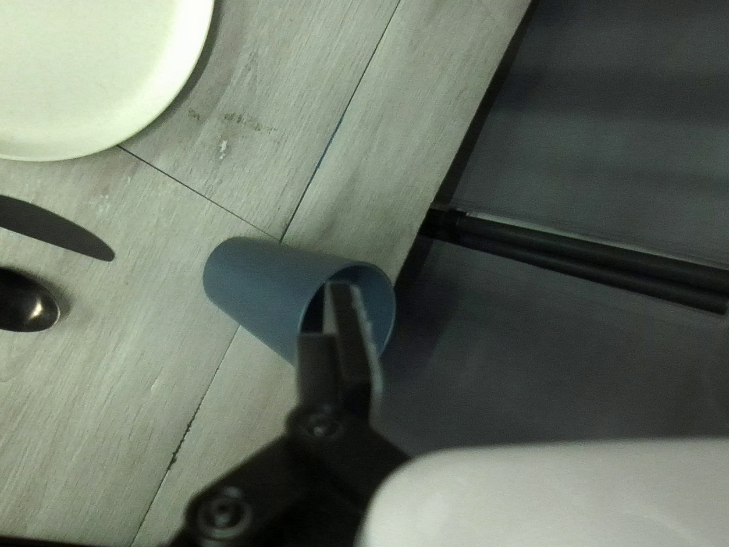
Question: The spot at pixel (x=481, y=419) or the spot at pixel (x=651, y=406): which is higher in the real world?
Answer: the spot at pixel (x=651, y=406)

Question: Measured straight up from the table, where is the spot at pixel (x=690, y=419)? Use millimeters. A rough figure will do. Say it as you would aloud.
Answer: two hundred seventy-eight millimetres

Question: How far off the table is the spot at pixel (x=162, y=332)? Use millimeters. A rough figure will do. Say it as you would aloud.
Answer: zero millimetres

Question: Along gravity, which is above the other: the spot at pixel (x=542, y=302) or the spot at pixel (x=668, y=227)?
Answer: the spot at pixel (x=668, y=227)

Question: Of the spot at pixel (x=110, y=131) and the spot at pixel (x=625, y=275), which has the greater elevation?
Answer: the spot at pixel (x=625, y=275)

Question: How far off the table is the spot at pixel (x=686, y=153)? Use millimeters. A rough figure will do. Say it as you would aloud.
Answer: one hundred eighty-seven millimetres

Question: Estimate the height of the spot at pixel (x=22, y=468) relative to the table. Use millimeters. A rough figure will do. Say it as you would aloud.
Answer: zero millimetres

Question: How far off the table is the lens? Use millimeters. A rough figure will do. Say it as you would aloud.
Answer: four hundred forty-eight millimetres

